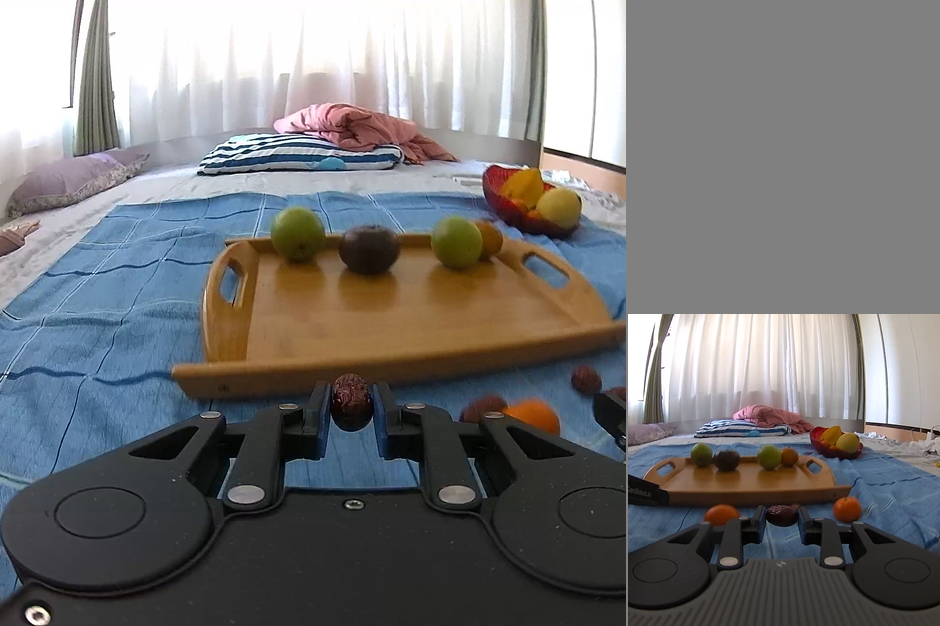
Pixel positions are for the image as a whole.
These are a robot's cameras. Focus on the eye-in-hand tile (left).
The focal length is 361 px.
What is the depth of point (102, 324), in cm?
27.8
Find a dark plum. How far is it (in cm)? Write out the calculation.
Location: (369, 249)
Endpoints: (338, 250), (400, 250)
Size in the image = 400 - 338 = 62 px
Actual size ~ 6.4 cm
Distance from the camera = focal length * actual size / size in the image = 361 * 6.4 / 62 = 37.3 cm
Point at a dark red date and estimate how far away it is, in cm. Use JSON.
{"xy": [351, 402], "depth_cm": 12.7}
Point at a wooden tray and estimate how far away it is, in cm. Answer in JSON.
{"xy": [404, 318], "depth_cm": 30.2}
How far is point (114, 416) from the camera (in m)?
0.183
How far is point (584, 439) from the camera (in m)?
0.183
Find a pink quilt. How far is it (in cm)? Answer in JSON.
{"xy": [360, 128], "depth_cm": 113.7}
